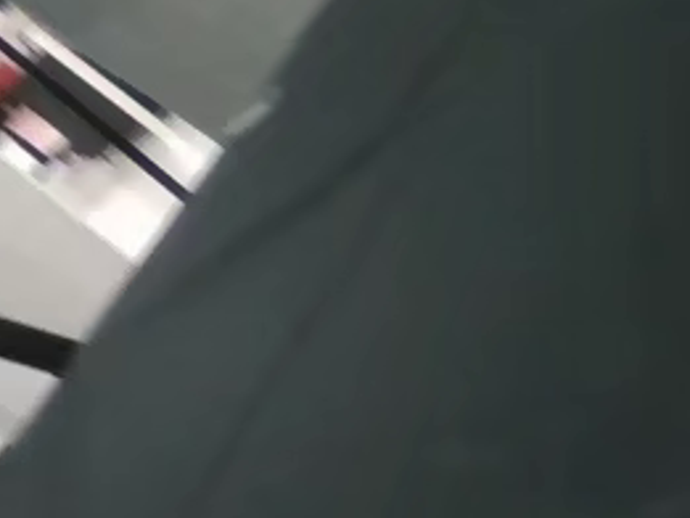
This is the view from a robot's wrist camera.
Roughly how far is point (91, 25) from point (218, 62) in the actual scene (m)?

approximately 0.200 meters

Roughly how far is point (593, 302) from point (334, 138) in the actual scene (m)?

approximately 0.326 meters

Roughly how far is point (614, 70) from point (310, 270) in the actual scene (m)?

approximately 0.148 meters

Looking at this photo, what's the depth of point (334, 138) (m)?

approximately 0.677 meters

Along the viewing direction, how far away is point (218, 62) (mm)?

approximately 2477 millimeters

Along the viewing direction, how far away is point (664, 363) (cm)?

approximately 31.7 centimeters

